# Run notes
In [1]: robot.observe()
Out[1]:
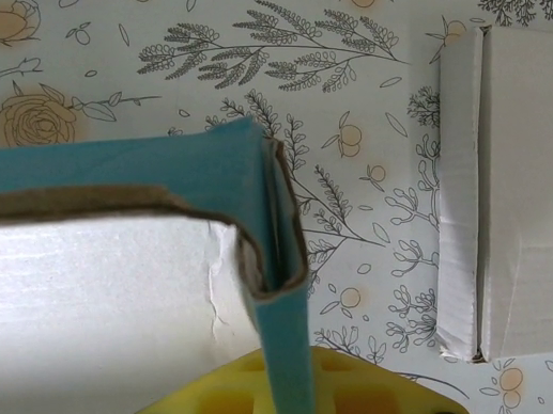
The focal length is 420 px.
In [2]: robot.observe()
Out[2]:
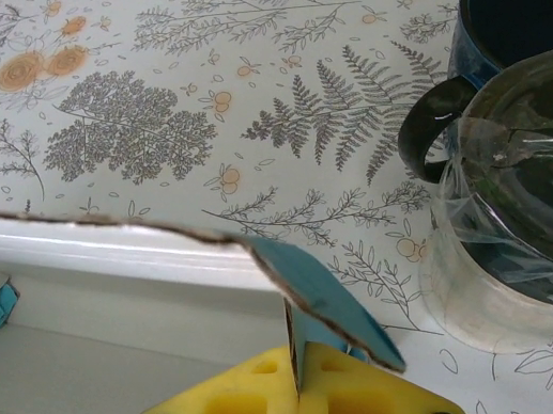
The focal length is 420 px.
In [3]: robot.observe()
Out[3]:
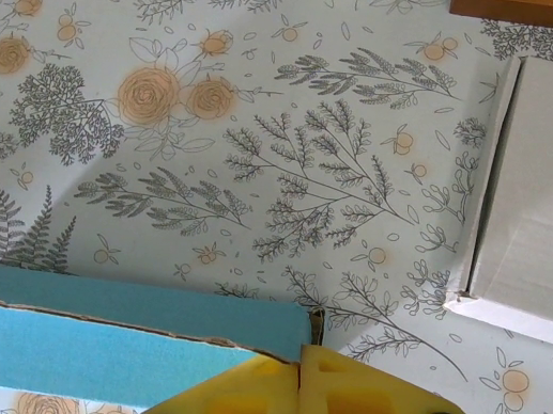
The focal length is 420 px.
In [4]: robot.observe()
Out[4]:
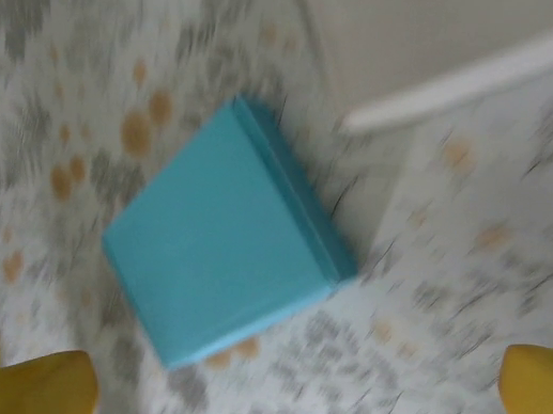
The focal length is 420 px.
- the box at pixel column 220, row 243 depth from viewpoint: 28.3 cm
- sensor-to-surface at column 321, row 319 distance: 28.3 cm
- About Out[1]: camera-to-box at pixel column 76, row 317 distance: 13.0 cm
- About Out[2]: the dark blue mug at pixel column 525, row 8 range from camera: 16.7 cm
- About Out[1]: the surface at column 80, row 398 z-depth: 13.6 cm
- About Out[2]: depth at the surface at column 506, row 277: 9.8 cm
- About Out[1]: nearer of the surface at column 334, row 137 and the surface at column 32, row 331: the surface at column 32, row 331
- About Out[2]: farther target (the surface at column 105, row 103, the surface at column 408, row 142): the surface at column 105, row 103
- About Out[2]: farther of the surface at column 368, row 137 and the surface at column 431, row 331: the surface at column 368, row 137
